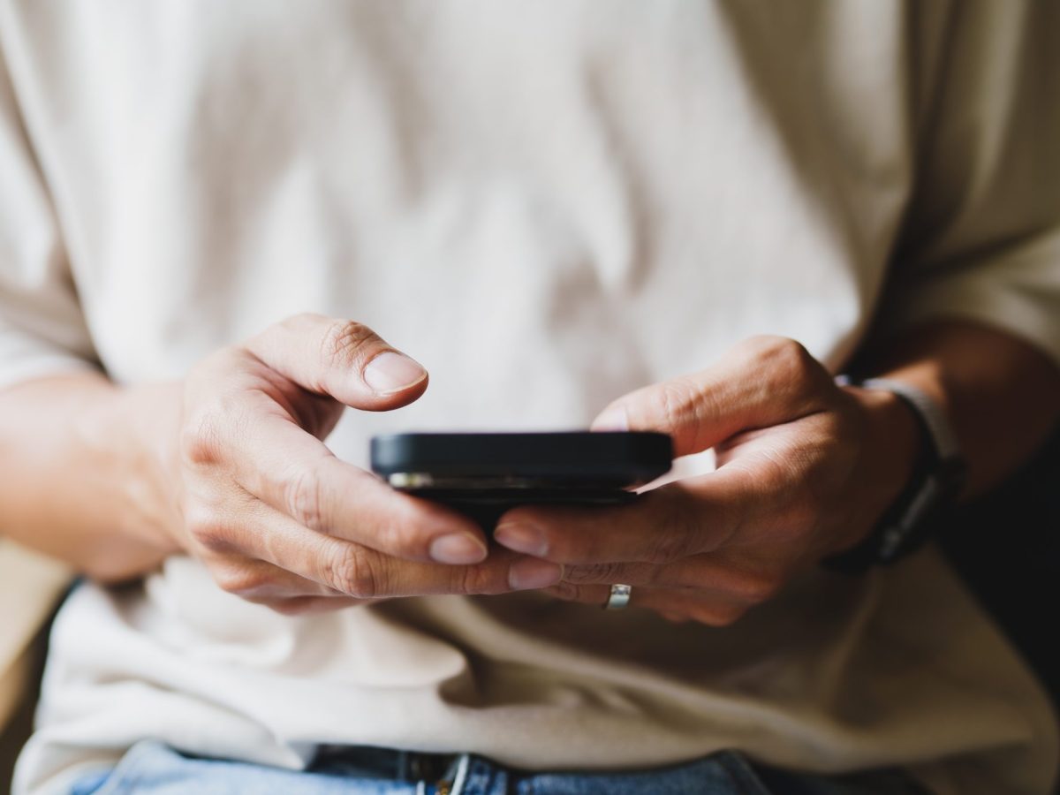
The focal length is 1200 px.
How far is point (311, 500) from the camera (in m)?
0.306
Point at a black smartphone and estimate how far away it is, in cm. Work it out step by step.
Pixel: (521, 467)
Edges: (373, 470), (670, 465)
Span in pixels = √((670 - 373)² + (470 - 465)²) = 297 px
Real span ≈ 6.9 cm
Depth = focal length · real span / span in pixels = 1200 · 6.9 / 297 = 27.9 cm
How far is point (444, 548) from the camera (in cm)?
29.2
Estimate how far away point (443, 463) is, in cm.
27.6
